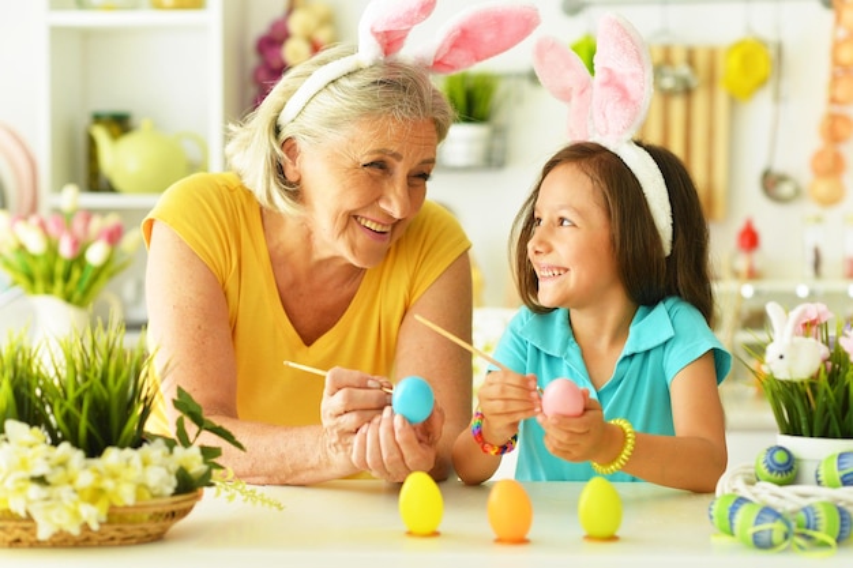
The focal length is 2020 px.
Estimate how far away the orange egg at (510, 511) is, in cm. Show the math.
Opposite edges: (510, 479), (510, 544)
Physical size ~ 6.4 cm
Size in the image = 544 - 479 = 65 px
Depth = focal length * physical size / size in the image = 2020 * 6.4 / 65 = 198.9 cm
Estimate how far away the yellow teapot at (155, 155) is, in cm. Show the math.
Opposite edges: (98, 161), (207, 150)
Physical size ~ 28.3 cm
Size in the image = sqrt((207 - 98)**2 + (161 - 150)**2) = 110 px
Depth = focal length * physical size / size in the image = 2020 * 28.3 / 110 = 519.7 cm
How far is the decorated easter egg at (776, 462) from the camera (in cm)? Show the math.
Opposite edges: (754, 466), (797, 466)
Physical size ~ 4.5 cm
Size in the image = 797 - 754 = 43 px
Depth = focal length * physical size / size in the image = 2020 * 4.5 / 43 = 211.4 cm
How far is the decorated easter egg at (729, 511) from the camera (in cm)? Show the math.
Opposite edges: (740, 495), (719, 532)
Physical size ~ 4.1 cm
Size in the image = sqrt((740 - 719)**2 + (532 - 495)**2) = 43 px
Depth = focal length * physical size / size in the image = 2020 * 4.1 / 43 = 192.6 cm
